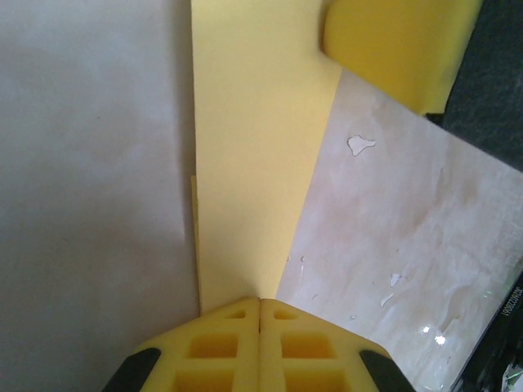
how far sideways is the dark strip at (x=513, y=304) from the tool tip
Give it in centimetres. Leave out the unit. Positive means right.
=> 24.0
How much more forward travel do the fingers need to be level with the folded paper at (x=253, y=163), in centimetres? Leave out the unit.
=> 1.2
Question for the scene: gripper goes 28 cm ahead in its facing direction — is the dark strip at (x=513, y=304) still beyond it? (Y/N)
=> N
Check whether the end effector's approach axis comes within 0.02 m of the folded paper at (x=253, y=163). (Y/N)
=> N
